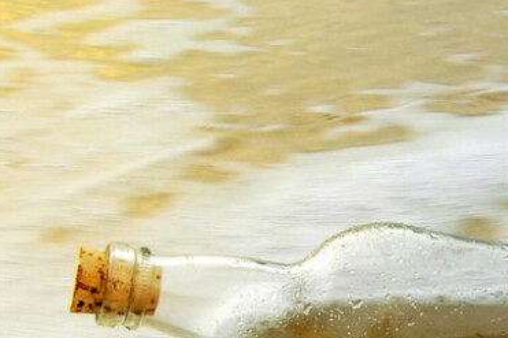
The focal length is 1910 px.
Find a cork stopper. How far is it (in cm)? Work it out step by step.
Pixel: (117, 285)
Opposite edges: (74, 288), (160, 282)
Size in the image = sqrt((160 - 74)^2 + (288 - 282)^2) = 86 px
True size: about 3.0 cm
Depth = focal length * true size / size in the image = 1910 * 3.0 / 86 = 66.6 cm
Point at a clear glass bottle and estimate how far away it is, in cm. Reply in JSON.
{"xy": [438, 311], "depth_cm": 71.0}
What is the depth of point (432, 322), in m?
0.707
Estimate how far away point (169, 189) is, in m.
0.986
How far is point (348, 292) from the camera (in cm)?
71.6
